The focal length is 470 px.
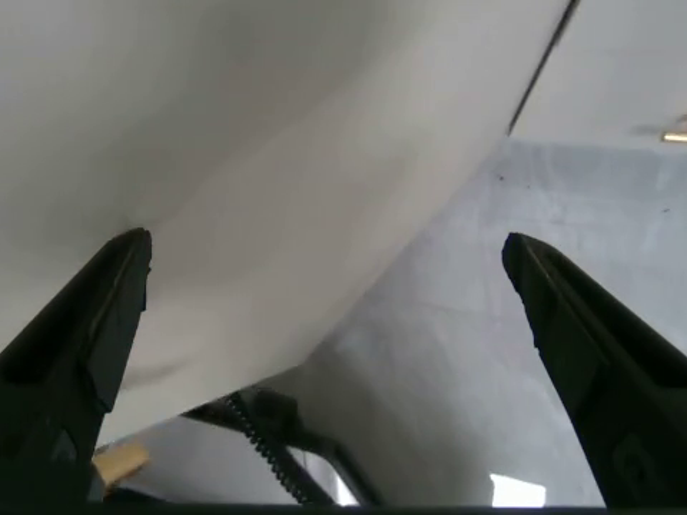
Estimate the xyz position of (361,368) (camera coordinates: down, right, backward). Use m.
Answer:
(0.175, 0.026, -0.746)

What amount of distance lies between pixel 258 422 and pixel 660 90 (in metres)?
0.509

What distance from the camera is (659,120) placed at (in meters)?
0.527

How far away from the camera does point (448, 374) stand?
2.384 feet

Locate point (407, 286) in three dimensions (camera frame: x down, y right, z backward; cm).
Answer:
(4.6, 9.7, -74.6)

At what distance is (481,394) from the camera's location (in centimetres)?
71.9

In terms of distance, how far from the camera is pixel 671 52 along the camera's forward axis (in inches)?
15.72

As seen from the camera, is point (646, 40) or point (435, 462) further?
point (435, 462)

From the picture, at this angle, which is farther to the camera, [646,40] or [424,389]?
[424,389]

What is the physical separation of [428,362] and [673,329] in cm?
33.4

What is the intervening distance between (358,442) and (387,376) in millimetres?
114

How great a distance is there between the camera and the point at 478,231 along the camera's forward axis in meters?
0.733

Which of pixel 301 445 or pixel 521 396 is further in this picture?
pixel 521 396

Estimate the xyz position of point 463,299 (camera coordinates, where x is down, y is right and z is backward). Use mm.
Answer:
(64, 179, -733)

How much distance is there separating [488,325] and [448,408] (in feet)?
0.455

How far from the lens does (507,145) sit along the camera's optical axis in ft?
2.329

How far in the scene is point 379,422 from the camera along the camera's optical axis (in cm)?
73.7

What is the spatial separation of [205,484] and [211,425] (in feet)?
0.219

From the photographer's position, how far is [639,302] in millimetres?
703

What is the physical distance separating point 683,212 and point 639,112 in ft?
0.817

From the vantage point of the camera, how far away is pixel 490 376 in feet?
2.361
